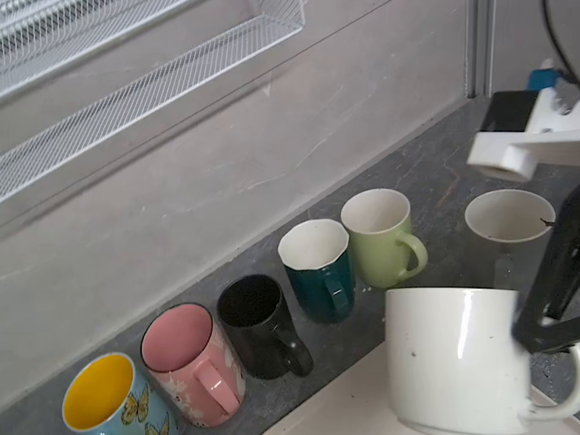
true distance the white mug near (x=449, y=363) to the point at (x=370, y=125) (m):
0.611
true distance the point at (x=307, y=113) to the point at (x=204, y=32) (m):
0.214
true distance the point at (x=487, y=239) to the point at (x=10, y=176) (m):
0.513
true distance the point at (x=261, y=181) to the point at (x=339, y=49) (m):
0.238
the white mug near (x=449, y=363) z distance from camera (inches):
9.2
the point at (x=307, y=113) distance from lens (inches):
27.7
